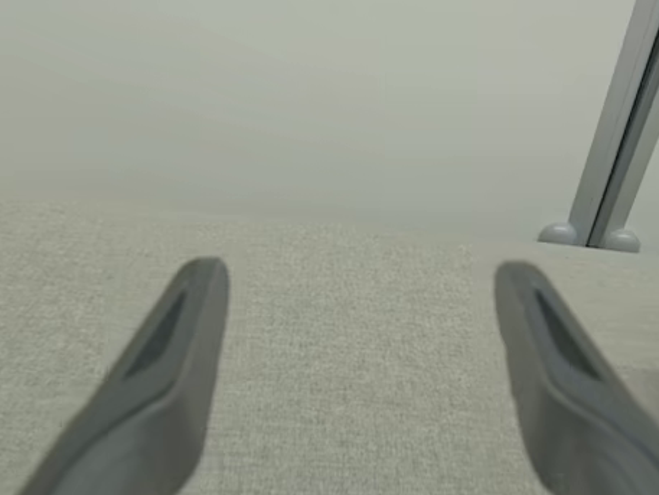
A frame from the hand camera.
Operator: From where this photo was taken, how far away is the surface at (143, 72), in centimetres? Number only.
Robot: 69.1
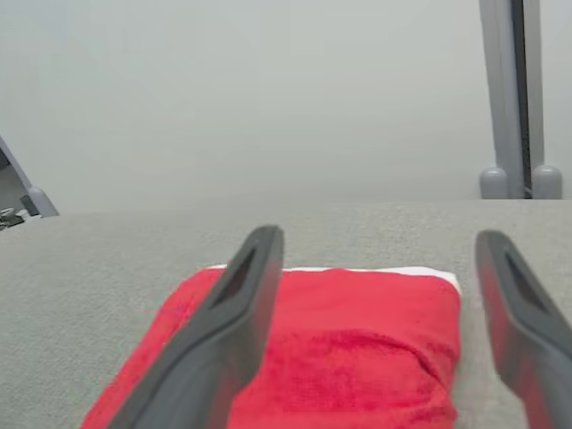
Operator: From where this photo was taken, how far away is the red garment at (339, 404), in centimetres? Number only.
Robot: 20.6
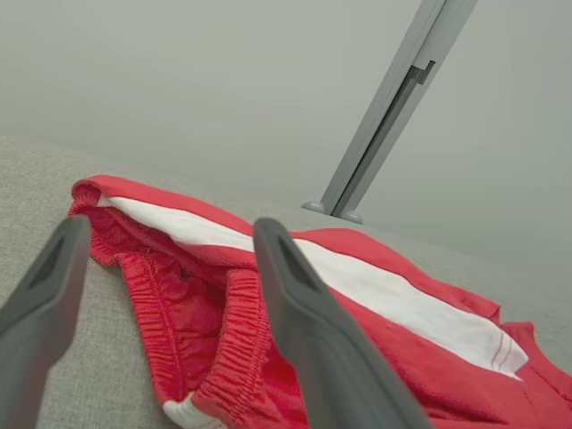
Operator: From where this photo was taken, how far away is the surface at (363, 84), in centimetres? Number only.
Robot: 67.8
